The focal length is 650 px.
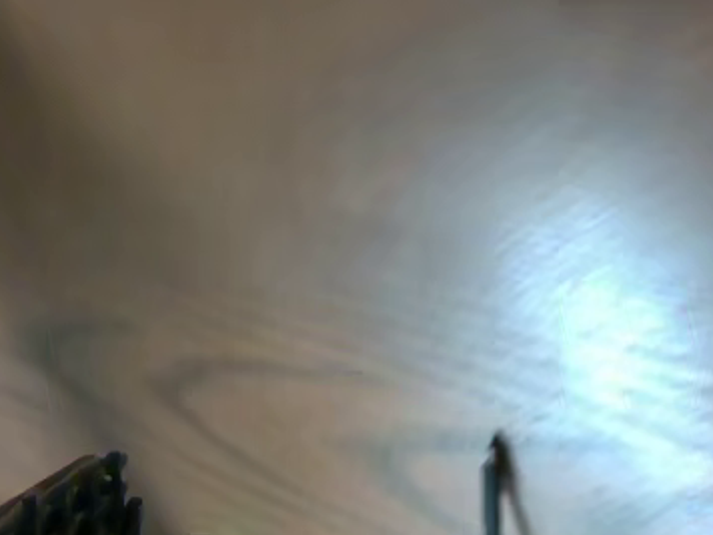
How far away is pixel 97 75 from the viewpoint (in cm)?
26.7

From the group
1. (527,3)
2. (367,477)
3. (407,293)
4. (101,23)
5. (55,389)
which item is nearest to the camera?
(527,3)

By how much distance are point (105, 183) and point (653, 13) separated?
0.226m

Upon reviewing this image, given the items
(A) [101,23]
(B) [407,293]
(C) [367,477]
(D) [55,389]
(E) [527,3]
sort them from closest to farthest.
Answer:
(E) [527,3] < (B) [407,293] < (A) [101,23] < (C) [367,477] < (D) [55,389]

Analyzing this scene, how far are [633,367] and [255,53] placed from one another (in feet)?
0.541

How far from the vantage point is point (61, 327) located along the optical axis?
0.347 meters

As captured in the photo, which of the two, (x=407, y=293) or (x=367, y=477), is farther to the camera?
(x=367, y=477)

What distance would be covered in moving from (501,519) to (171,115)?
0.203 metres

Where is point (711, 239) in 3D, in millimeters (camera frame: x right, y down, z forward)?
(102, -8, 175)

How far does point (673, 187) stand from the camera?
0.175 m

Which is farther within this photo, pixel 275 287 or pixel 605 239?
pixel 275 287

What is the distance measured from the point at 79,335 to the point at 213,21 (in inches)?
7.33

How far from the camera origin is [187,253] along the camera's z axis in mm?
282

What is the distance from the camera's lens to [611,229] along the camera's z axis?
18.9cm

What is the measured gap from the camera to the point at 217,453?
32.5 centimetres

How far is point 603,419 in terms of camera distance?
0.704 ft

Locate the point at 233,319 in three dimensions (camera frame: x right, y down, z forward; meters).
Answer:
(-0.051, 0.022, 0.283)

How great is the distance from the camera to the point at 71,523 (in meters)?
0.089

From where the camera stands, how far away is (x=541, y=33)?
177mm

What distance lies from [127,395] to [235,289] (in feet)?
0.356

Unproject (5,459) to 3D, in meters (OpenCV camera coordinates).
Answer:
(-0.219, 0.121, 0.433)

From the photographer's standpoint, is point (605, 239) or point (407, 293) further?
point (407, 293)

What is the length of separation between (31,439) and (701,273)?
38.2 cm
